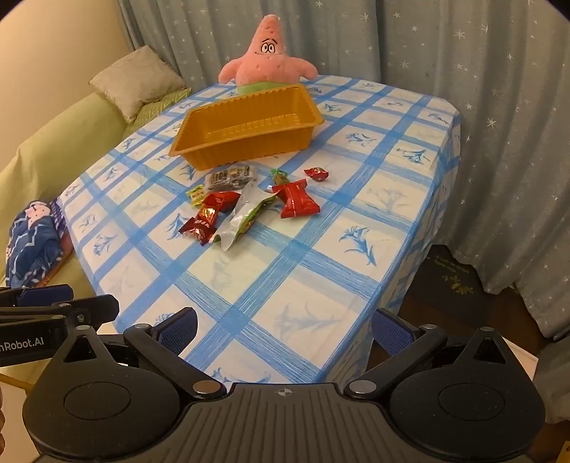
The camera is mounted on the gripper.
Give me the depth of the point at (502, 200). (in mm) 711 mm.
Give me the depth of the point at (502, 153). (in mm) 611 mm.
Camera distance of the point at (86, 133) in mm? 1072 mm.
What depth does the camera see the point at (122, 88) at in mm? 1050 mm.
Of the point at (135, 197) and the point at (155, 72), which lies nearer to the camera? The point at (135, 197).
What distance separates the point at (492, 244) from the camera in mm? 850 mm.
